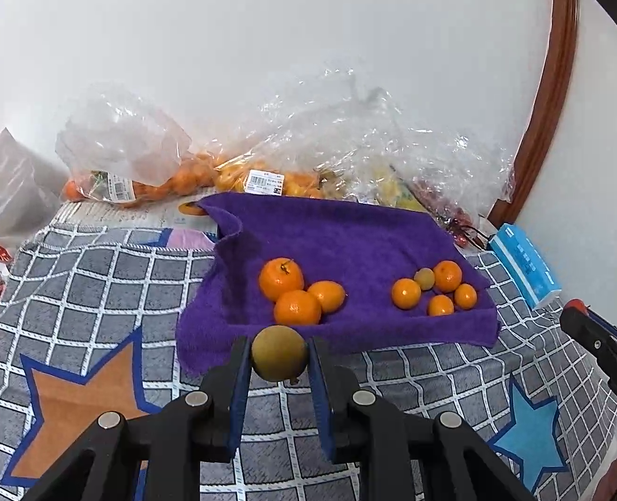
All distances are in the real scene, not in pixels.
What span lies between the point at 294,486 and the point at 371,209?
36.2cm

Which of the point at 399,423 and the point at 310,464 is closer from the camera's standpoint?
the point at 399,423

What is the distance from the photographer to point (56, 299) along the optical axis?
0.646 ft

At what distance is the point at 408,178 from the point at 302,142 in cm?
18.6

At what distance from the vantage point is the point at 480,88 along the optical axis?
1.536ft

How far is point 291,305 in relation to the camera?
0.237m

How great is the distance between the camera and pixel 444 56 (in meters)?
0.418

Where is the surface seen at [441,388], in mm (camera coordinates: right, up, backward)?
(133, -130, -237)

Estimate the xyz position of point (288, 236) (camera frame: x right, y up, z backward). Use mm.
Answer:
(-26, 17, -367)

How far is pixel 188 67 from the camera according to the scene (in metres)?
0.358

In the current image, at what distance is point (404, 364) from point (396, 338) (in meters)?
0.028

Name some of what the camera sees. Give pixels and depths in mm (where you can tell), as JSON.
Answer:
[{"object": "checked blanket", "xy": [95, 282], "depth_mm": 232}, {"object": "blue tissue pack", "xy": [528, 268]}, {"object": "round yellow-green fruit", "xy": [281, 353], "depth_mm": 105}, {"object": "purple towel", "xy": [330, 240], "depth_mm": 382}]

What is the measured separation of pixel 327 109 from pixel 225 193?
0.210 m

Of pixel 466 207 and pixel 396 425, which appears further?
pixel 466 207

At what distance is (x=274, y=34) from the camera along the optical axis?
357 millimetres

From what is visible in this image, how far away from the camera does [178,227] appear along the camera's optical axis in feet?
1.104

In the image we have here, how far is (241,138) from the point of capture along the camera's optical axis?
40.5 cm

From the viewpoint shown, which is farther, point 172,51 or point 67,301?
point 172,51
